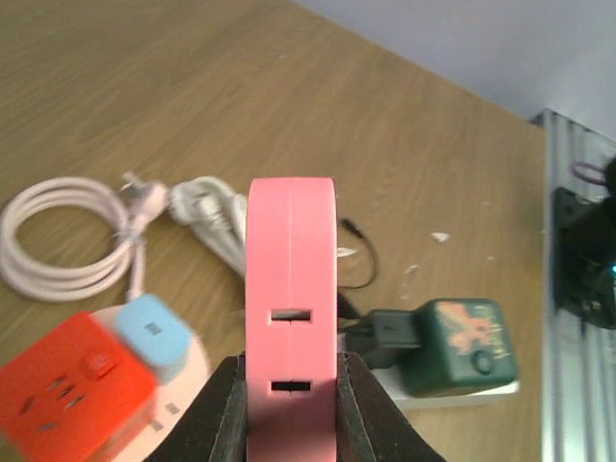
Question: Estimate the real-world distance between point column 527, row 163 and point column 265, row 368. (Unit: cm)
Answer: approx 63.5cm

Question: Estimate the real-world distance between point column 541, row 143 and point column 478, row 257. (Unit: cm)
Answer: approx 30.5cm

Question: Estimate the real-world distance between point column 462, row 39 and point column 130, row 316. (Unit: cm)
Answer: approx 67.5cm

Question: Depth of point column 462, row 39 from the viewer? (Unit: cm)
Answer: Around 70.2cm.

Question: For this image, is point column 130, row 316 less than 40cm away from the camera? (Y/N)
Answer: Y.

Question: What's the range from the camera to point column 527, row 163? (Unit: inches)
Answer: The depth is 24.3in.

